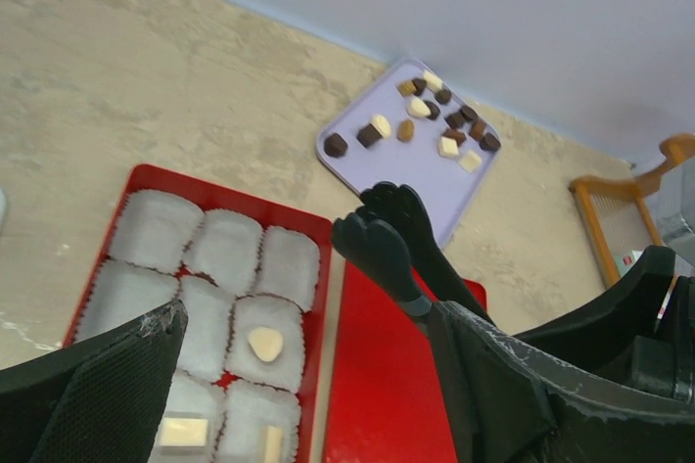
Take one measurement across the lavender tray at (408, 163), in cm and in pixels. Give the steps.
Real size ≈ 22.2 cm
Opposite edges: (357, 99), (468, 203)
Size in the image = √((468 − 357)² + (203 − 99)²) = 152 px
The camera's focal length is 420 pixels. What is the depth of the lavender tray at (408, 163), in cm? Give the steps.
Depth = focal length × real size / size in the image = 420 × 22.2 / 152 = 61.3 cm
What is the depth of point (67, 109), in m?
0.427
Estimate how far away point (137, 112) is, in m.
0.460
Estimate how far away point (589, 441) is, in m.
0.063
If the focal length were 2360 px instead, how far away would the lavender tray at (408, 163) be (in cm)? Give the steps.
Depth = focal length × real size / size in the image = 2360 × 22.2 / 152 = 344.7 cm
